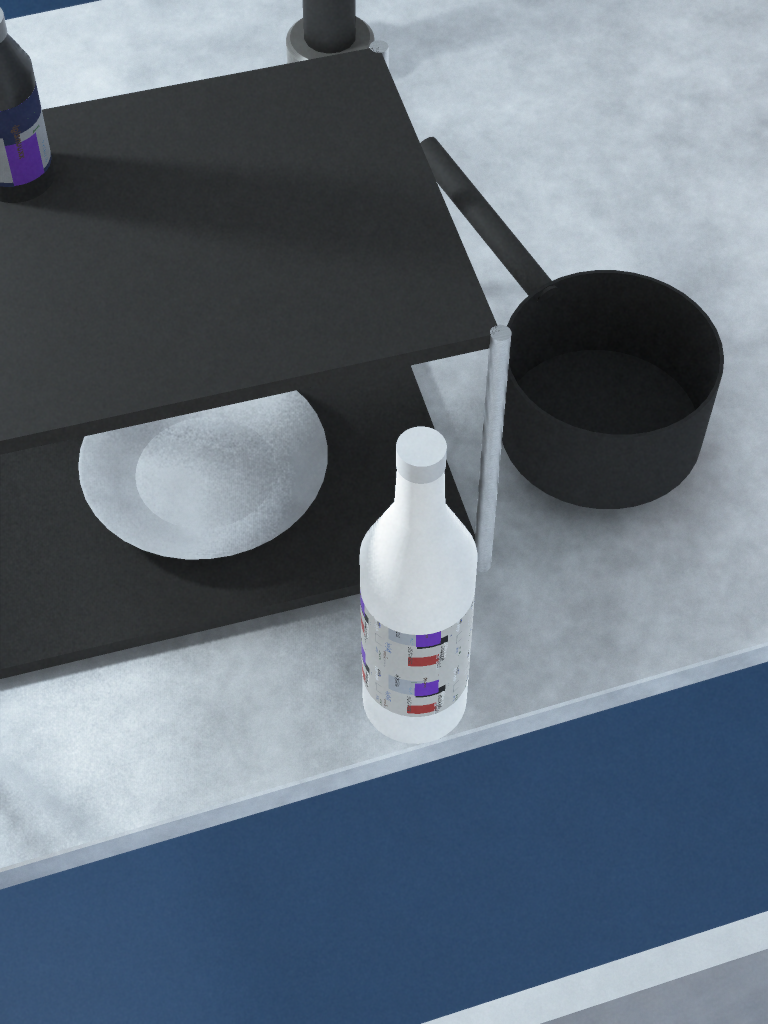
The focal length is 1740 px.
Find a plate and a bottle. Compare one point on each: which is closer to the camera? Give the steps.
Plate: at (207, 477), depth ~ 136.7 cm
Bottle: at (417, 601), depth ~ 109.7 cm
Compare the depths: 109.7 < 136.7
Closer to the camera: bottle
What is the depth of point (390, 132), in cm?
122.9
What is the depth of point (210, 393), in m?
1.09
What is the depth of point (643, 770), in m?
2.05
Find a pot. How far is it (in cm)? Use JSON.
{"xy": [596, 370], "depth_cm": 144.7}
